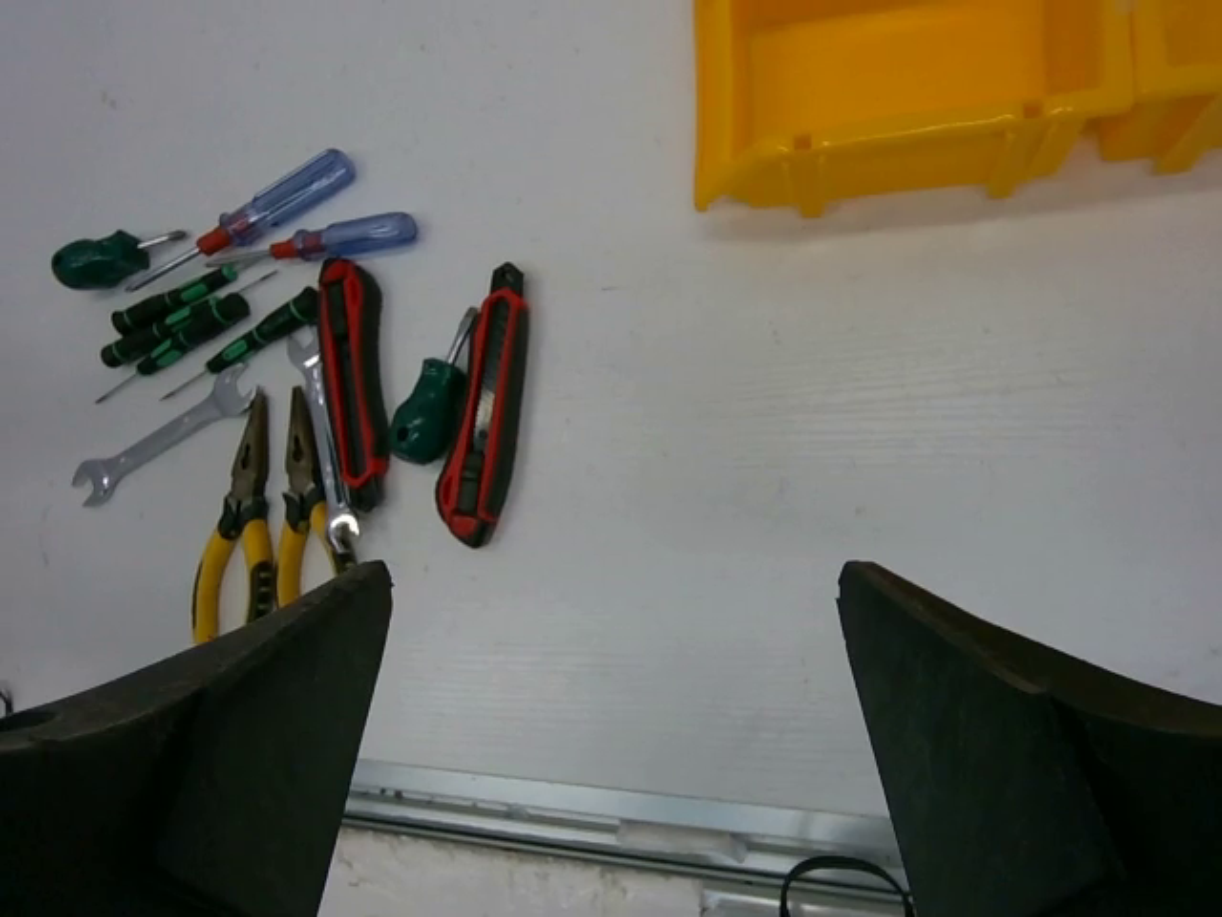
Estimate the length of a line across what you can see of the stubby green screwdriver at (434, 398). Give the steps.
Physical size ≈ 9.8 cm
Endpoints: (407, 462), (474, 307)
Size in the image = √((474 − 407)² + (462 − 307)²) = 169 px
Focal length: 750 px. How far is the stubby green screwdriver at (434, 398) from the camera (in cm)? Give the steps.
Distance from the camera = focal length × physical size / size in the image = 750 × 9.8 / 169 = 43.5 cm
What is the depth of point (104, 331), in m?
0.534
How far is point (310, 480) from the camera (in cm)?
45.7
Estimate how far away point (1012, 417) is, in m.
0.350
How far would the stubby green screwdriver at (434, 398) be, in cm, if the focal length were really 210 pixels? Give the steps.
Distance from the camera = focal length × physical size / size in the image = 210 × 9.8 / 169 = 12.2 cm
